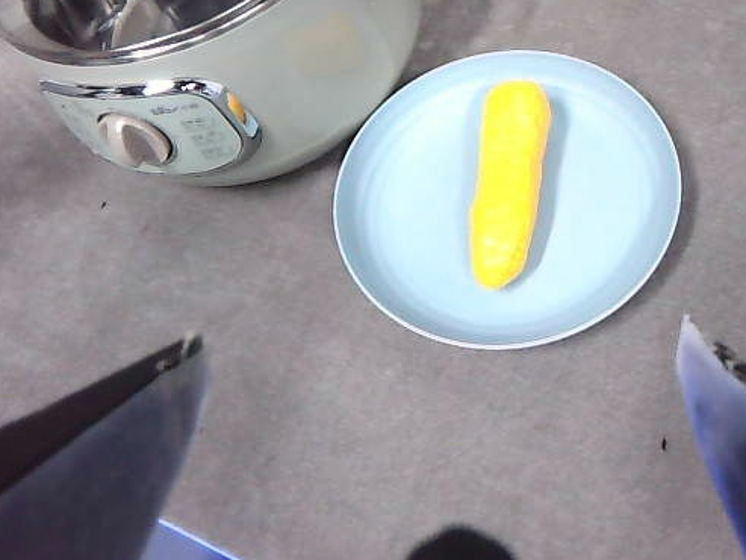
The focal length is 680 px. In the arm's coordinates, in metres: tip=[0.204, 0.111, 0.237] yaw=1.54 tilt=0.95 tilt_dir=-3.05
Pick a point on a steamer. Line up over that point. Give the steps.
Steamer: pixel (333, 43)
Where the gripper would land: (522, 534)
Gap right in the image ≈ -0.087 m
Gap up in the image ≈ 0.235 m
Image right, in the arm's axes = (cos(yaw), sin(yaw)) = (cos(1.54), sin(1.54)) = (0.031, 1.000)
Image up, in the arm's axes = (-sin(yaw), cos(yaw)) = (-1.000, 0.031)
Move = gap right · image right + gap up · image up = -0.087 · (0.031, 1.000) + 0.235 · (-1.000, 0.031) = (-0.238, -0.080) m
New position = tip + move = (0.204, 0.111) + (-0.238, -0.080) = (-0.034, 0.031) m
Distance to move = √((-0.238)² + (-0.080)²) = 0.251 m
Lined up before the move (within 0.02 m)? 0.251 ≥ 0.02, so no
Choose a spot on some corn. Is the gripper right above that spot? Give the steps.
Corn: pixel (512, 182)
Where the gripper would land: (522, 534)
Gap right in the image ≈ 0.005 m
Gap up in the image ≈ 0.170 m
Image right, in the arm's axes = (cos(yaw), sin(yaw)) = (cos(1.54), sin(1.54)) = (0.031, 1.000)
Image up, in the arm's axes = (-sin(yaw), cos(yaw)) = (-1.000, 0.031)
Move = gap right · image right + gap up · image up = 0.005 · (0.031, 1.000) + 0.170 · (-1.000, 0.031) = (-0.170, 0.010) m
New position = tip + move = (0.204, 0.111) + (-0.170, 0.010) = (0.034, 0.121) m
Distance to move = √((-0.170)² + 0.010²) = 0.170 m
Lined up (within 0.02 m)? 0.170 ≥ 0.02, so no
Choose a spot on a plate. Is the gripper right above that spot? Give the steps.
Plate: pixel (409, 209)
Where the gripper would land: (522, 534)
Gap right in the image ≈ -0.060 m
Gap up in the image ≈ 0.180 m
Image right, in the arm's axes = (cos(yaw), sin(yaw)) = (cos(1.54), sin(1.54)) = (0.031, 1.000)
Image up, in the arm's axes = (-sin(yaw), cos(yaw)) = (-1.000, 0.031)
Move = gap right · image right + gap up · image up = -0.060 · (0.031, 1.000) + 0.180 · (-1.000, 0.031) = (-0.182, -0.054) m
New position = tip + move = (0.204, 0.111) + (-0.182, -0.054) = (0.022, 0.057) m
Distance to move = √((-0.182)² + (-0.054)²) = 0.190 m
Lined up (within 0.02 m)? 0.190 ≥ 0.02, so no
